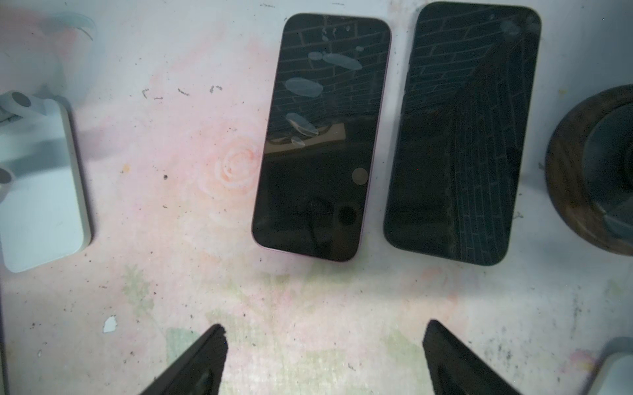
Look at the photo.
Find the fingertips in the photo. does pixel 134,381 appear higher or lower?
lower

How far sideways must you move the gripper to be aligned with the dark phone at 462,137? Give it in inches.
right by 3.5 in

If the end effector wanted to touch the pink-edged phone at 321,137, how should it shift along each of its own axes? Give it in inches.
right by 0.1 in, up by 2.4 in, forward by 3.3 in

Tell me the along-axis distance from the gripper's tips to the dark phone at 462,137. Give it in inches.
3.0 in

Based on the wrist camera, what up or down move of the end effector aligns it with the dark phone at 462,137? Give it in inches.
up by 2.4 in

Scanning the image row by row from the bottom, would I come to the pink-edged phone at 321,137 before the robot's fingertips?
no

